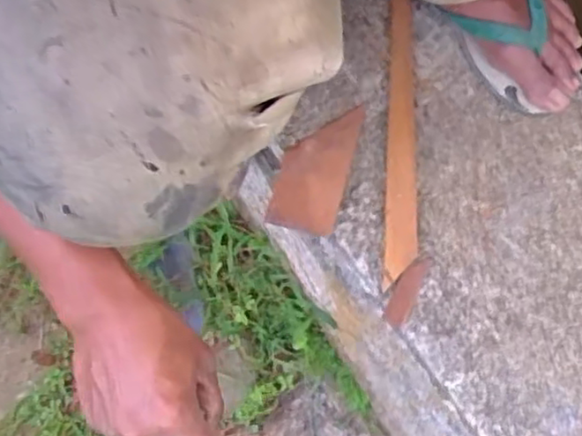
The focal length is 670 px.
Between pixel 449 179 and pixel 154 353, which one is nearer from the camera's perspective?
pixel 154 353

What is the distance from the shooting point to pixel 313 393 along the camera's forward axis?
1131 mm

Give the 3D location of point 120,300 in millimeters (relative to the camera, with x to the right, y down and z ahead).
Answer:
(-115, 56, 463)

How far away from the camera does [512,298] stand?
0.581 metres

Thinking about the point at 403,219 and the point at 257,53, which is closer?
the point at 257,53

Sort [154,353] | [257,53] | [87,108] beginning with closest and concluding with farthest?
[87,108] → [257,53] → [154,353]

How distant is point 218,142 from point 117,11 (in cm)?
5.9

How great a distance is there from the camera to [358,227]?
1.980ft

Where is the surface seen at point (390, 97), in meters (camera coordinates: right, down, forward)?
(0.096, -0.116, 0.641)

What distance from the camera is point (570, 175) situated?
0.610 meters

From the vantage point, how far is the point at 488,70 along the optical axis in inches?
24.57

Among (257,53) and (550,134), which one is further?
(550,134)

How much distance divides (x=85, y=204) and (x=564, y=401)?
45.4 cm

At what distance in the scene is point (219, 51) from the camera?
0.255 m

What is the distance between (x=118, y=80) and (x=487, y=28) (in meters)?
0.462

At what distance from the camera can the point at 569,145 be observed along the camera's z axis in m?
0.616

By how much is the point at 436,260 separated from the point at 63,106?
1.379ft

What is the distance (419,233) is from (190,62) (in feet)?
1.287

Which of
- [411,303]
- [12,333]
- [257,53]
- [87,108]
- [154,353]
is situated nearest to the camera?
[87,108]

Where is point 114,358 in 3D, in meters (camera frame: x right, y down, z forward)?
(-0.117, 0.094, 0.458)

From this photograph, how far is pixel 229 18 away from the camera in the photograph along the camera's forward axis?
0.265 meters

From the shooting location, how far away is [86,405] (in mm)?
465

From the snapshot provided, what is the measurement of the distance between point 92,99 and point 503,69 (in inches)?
18.60
